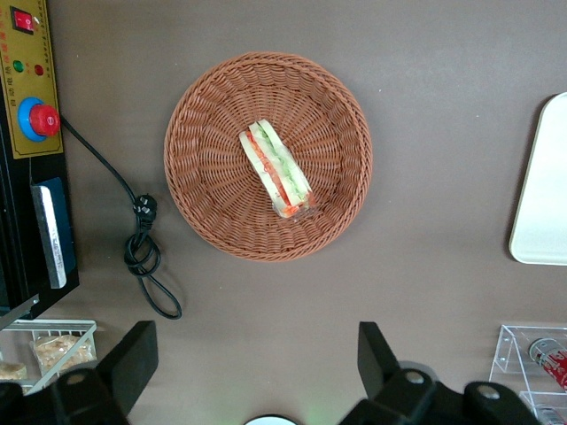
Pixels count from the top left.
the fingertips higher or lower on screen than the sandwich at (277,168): Lower.
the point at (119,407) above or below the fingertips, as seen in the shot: Below.
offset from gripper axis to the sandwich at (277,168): Right 0.003 m; up 0.067 m.
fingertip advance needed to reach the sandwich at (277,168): 0.294 m.
